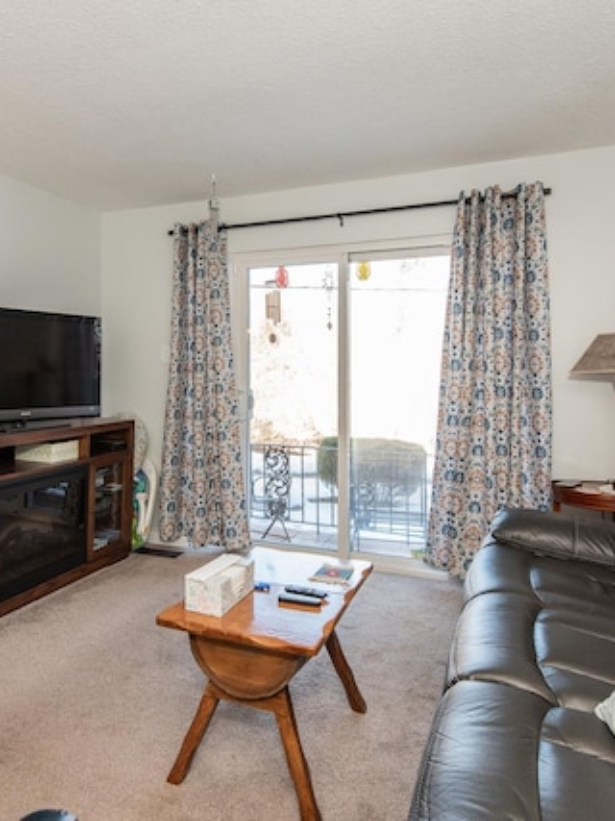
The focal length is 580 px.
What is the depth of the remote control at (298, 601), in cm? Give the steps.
Edge pixels: (278, 596), (324, 604)
Physical size parallel to the image plane ~ 15.8 cm
Size in pixels = sqrt((324 - 278)**2 + (604 - 596)**2) = 47 px
Depth = focal length * physical size / size in pixels = 580 * 15.8 / 47 = 195.0 cm
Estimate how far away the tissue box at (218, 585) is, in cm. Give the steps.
Edge pixels: (183, 585), (253, 585)
Physical size parallel to the image plane ~ 22.4 cm
Size in pixels = 253 - 183 = 70 px
Depth = focal length * physical size / size in pixels = 580 * 22.4 / 70 = 185.6 cm
